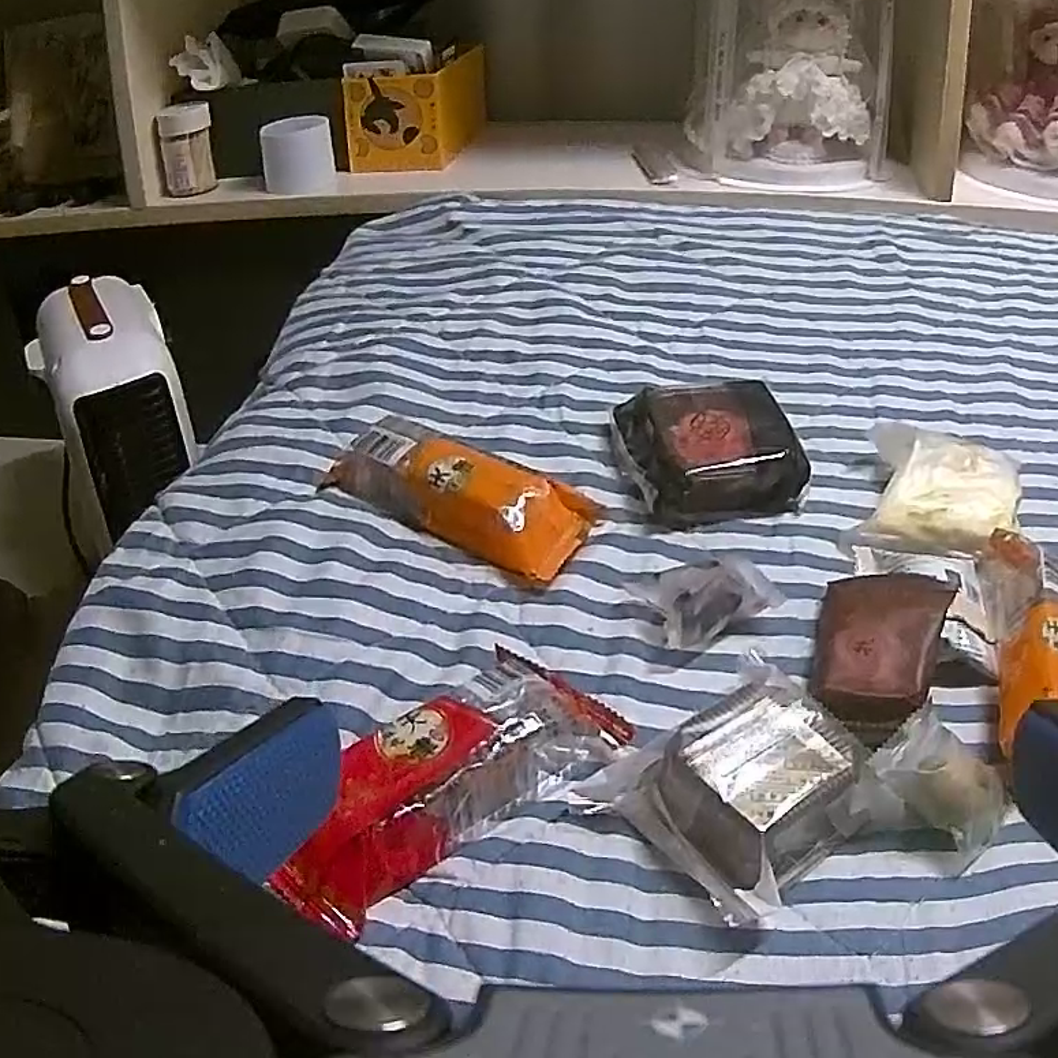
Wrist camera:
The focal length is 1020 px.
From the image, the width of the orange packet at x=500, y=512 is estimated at 4 centimetres.
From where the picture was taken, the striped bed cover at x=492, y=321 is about 61 centimetres away.
